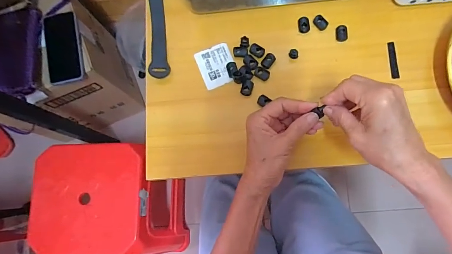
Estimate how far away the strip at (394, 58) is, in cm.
39.8
